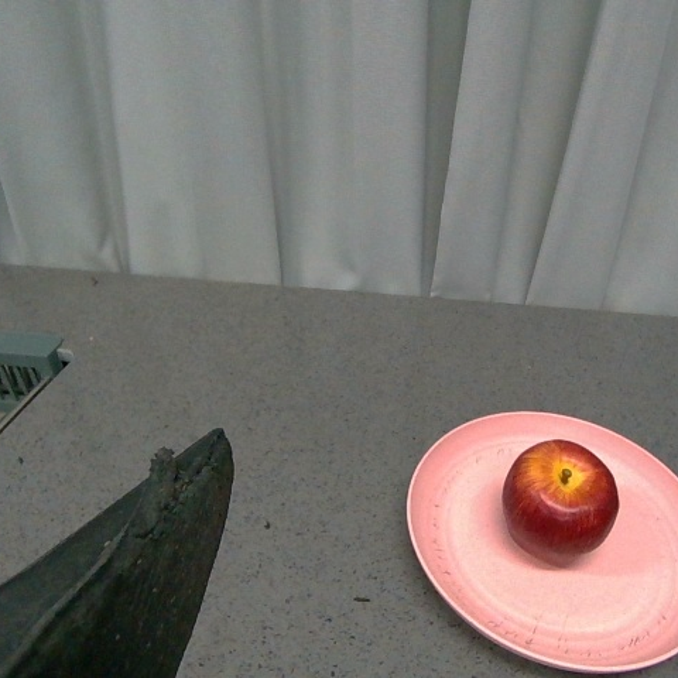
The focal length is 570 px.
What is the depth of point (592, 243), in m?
0.693
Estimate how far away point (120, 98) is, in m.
0.637
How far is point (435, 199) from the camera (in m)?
0.697
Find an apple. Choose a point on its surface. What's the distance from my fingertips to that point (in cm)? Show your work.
Where the fingertips would meet: at (467, 450), depth ≈ 10.2 cm
Apple: at (560, 490), depth ≈ 37.8 cm
Forward = object depth - fingertip depth = 37.8 - 10.2 = 27.6 cm
Right of the fingertips ≈ 9.0 cm
Down from the fingertips ≈ 7.8 cm
Straight-line distance = √(forward² + right² + down²) = √(27.6² + 9.0² + 7.8²) = 30.1 cm
